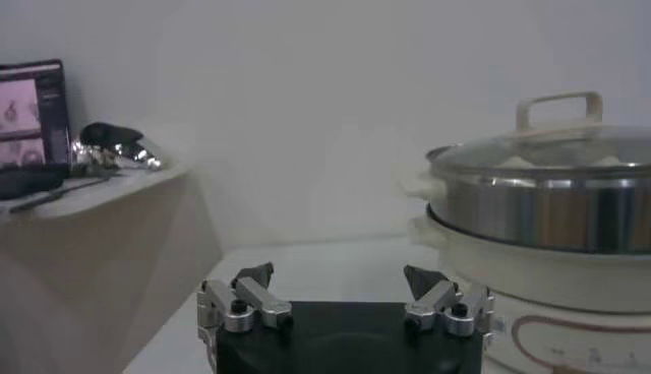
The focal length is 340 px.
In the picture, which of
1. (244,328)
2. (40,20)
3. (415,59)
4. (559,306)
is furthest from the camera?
(40,20)

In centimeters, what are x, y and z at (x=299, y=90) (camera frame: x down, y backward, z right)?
(-21.4, -73.6, -6.1)

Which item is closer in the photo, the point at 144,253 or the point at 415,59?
the point at 415,59

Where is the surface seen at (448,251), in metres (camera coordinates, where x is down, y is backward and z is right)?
(0.073, -0.389, 0.141)

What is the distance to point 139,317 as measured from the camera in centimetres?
88.7

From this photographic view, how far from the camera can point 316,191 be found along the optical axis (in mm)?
775

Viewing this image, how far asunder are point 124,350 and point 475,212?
1002mm

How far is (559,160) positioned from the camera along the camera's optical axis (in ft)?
0.970

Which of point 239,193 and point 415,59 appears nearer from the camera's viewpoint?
point 415,59

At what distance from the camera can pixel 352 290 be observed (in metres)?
0.562

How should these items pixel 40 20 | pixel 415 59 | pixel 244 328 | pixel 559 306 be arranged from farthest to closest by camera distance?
pixel 40 20, pixel 415 59, pixel 559 306, pixel 244 328

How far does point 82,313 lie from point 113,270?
0.544 ft

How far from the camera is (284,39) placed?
2.357ft

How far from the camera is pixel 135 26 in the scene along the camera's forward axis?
0.744m

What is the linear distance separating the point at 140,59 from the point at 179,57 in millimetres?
94

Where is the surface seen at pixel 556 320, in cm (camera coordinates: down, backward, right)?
(12.1, -30.2, 21.0)

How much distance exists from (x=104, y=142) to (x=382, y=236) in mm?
642

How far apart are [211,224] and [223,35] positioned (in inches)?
17.15

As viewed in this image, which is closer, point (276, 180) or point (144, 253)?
point (276, 180)

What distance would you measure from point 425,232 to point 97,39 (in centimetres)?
83.5

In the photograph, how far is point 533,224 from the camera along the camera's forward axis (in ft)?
0.971

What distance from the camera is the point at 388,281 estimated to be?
22.73 inches

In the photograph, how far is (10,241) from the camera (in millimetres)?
876
